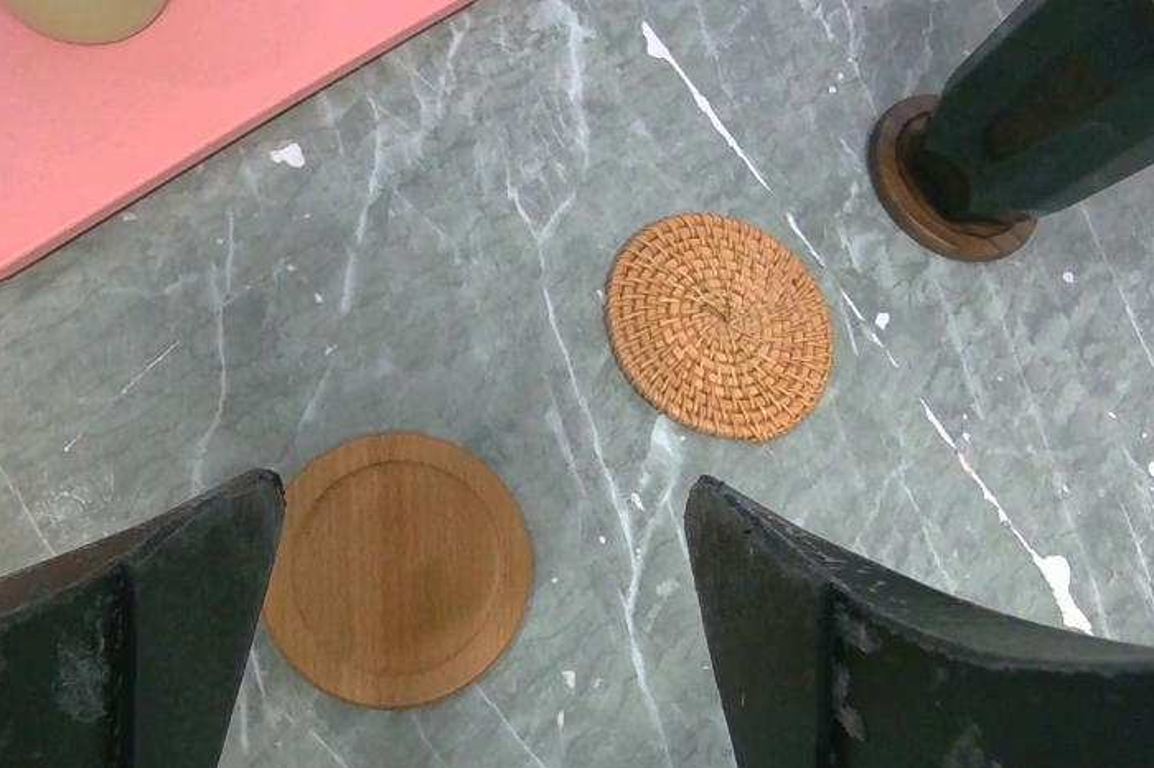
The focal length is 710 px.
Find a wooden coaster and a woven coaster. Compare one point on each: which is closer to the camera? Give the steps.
Wooden coaster: at (396, 597), depth ≈ 23.4 cm
Woven coaster: at (717, 305), depth ≈ 29.0 cm
Comparison: 23.4 < 29.0
Answer: wooden coaster
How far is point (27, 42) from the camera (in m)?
0.268
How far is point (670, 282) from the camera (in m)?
0.290
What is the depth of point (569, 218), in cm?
29.5
